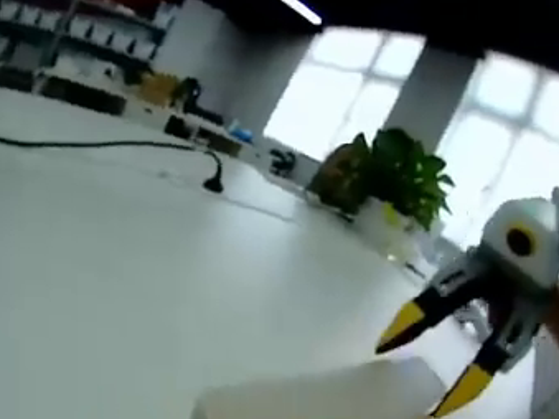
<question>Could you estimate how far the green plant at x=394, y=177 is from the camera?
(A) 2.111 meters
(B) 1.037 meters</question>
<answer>B</answer>
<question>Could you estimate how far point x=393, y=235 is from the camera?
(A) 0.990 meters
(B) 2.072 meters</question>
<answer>A</answer>
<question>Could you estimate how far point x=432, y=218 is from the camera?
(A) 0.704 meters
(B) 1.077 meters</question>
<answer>B</answer>
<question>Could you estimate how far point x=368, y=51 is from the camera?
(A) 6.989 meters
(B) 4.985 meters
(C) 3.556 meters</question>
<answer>C</answer>
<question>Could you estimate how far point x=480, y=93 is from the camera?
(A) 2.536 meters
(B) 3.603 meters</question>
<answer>A</answer>
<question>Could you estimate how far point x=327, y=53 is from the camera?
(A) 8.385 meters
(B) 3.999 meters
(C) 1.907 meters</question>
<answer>B</answer>
